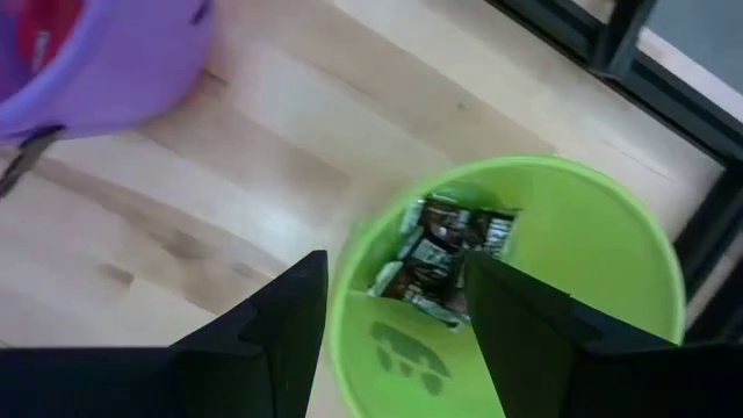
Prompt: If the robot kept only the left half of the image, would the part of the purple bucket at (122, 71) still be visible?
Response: yes

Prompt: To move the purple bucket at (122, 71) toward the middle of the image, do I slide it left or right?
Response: right

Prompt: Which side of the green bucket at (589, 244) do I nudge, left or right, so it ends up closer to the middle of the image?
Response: right

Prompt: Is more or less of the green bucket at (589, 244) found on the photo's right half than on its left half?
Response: more

